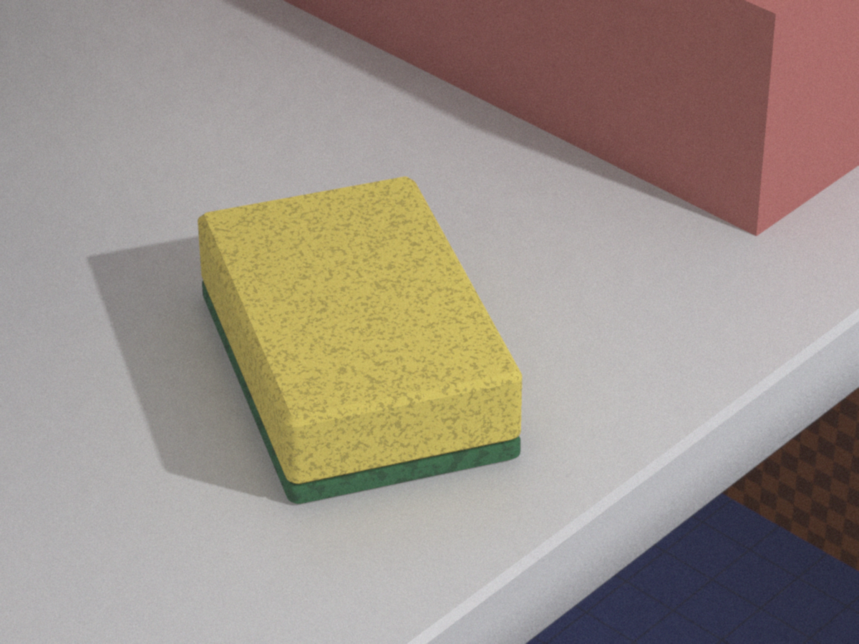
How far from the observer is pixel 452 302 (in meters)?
0.70

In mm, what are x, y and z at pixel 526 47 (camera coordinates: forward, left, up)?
(808, -29, 83)

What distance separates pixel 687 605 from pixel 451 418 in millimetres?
1012

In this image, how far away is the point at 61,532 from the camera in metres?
0.67

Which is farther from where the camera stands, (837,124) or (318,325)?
(837,124)

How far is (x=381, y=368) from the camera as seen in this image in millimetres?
681

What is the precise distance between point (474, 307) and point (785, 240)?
0.389 feet

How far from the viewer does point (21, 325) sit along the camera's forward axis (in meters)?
0.74

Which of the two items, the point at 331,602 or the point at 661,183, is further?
the point at 661,183

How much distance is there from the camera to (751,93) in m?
0.75

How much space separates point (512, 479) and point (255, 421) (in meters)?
0.07

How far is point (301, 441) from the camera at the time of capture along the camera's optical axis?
66.8cm

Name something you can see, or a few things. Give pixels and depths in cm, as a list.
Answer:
- sponge (358, 340): 69.0 cm

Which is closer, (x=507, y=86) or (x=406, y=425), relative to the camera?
(x=406, y=425)

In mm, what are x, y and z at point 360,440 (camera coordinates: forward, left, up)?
(674, 18, -30)

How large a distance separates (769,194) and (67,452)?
0.716ft

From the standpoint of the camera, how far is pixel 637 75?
77.9cm

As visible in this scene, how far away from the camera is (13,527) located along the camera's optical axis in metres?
0.68
